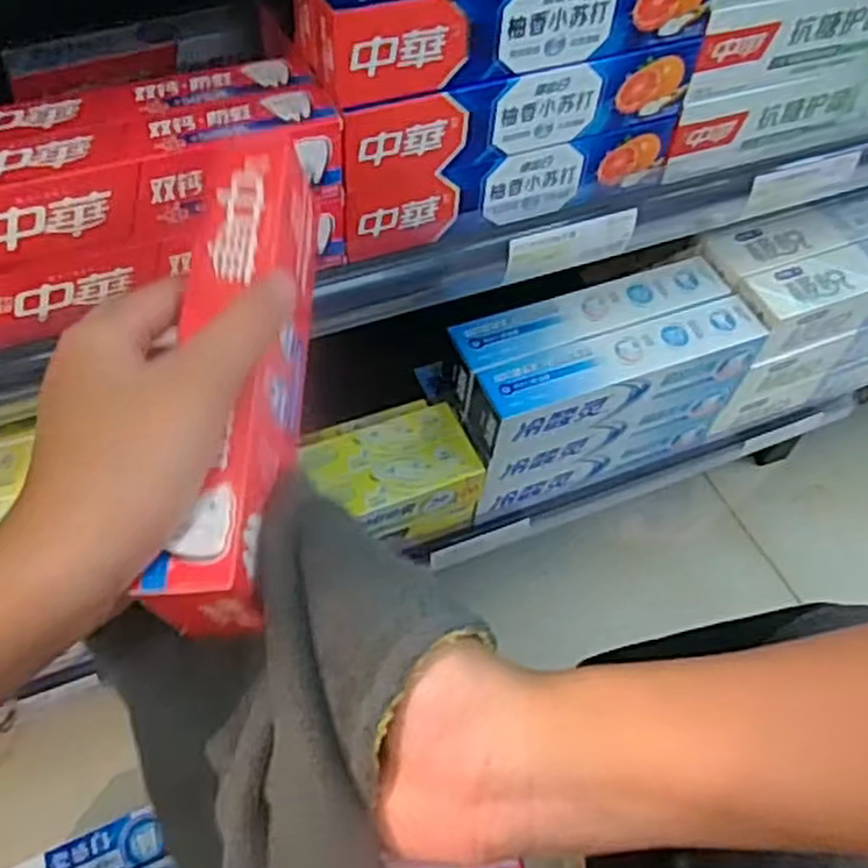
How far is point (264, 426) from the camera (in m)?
0.281
